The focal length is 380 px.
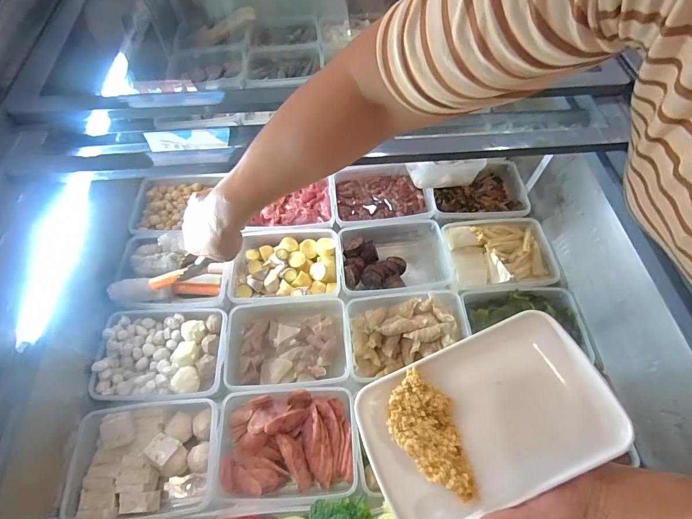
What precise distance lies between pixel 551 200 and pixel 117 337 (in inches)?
28.79

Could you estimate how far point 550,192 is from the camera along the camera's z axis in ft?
2.15

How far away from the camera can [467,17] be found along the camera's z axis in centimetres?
21.5

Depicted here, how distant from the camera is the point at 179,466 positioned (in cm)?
49.3

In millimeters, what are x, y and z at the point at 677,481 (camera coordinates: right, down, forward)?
(262, 175, 299)

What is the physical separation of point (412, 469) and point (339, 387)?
0.628 feet

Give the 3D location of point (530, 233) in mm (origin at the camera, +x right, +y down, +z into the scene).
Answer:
(322, -45, 661)

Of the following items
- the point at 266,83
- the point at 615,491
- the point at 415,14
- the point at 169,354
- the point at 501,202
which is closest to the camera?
the point at 415,14

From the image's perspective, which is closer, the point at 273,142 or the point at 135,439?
the point at 273,142

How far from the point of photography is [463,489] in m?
0.30

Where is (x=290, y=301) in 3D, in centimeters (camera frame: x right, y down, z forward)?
(-8.6, 6.5, 58.2)

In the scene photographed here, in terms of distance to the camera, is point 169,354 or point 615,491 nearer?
point 615,491

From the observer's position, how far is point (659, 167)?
23.0 cm

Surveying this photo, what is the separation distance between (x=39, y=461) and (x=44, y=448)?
16 millimetres

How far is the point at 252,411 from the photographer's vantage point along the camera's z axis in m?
0.51

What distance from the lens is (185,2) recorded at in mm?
954

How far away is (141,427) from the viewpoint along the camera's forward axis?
50.2 cm

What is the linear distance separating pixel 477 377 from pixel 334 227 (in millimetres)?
364

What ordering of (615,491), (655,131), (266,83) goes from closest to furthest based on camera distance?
(655,131) → (615,491) → (266,83)

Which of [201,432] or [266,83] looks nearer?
[201,432]

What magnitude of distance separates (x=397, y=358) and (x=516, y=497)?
28.1 centimetres

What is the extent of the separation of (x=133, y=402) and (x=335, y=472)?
0.29 meters

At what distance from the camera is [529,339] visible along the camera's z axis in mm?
363
